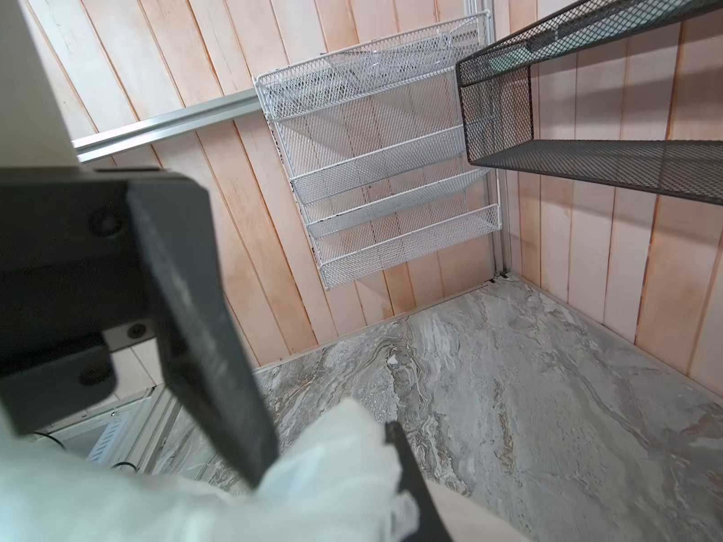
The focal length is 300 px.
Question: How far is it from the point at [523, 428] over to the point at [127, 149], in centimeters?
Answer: Measured point to point, the point at [523, 428] and the point at [127, 149] are 67.3 cm apart.

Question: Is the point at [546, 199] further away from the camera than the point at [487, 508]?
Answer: yes

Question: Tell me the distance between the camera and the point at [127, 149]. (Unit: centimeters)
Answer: From where the picture was taken, the point at [127, 149] is about 48.5 cm away.

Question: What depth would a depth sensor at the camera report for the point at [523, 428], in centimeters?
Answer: In this image, the depth of the point at [523, 428] is roughly 35.3 cm.

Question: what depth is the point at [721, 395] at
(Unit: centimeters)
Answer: The distance from the camera to the point at [721, 395] is 33.9 cm.

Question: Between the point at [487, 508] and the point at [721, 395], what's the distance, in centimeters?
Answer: The 3D distance between the point at [487, 508] and the point at [721, 395] comes to 30.8 cm.

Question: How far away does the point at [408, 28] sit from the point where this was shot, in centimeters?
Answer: The camera sees the point at [408, 28] at a depth of 51.1 cm.

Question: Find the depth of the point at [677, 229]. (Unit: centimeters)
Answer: The distance from the camera to the point at [677, 229] is 33.6 cm.

